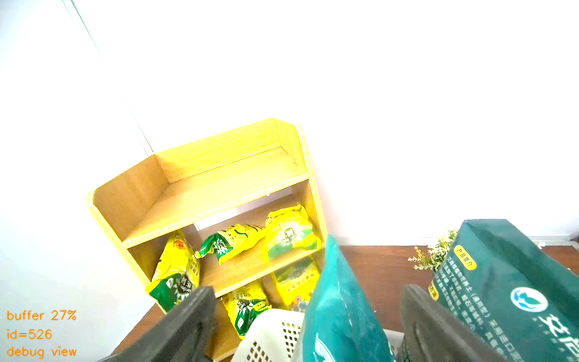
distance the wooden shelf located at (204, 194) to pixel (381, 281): 0.469 m
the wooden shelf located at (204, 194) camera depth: 0.402 m
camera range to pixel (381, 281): 0.517 m
